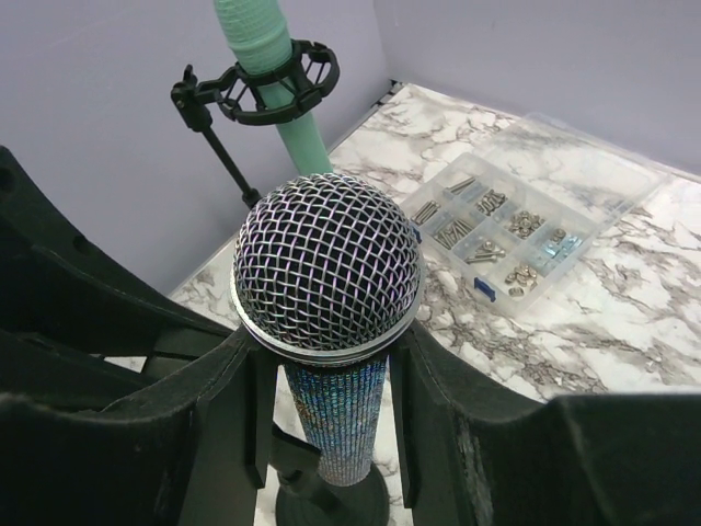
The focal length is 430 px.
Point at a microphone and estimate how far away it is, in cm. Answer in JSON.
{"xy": [326, 269], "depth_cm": 9.3}
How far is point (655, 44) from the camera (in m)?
0.45
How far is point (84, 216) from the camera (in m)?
0.52
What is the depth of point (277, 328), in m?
0.10
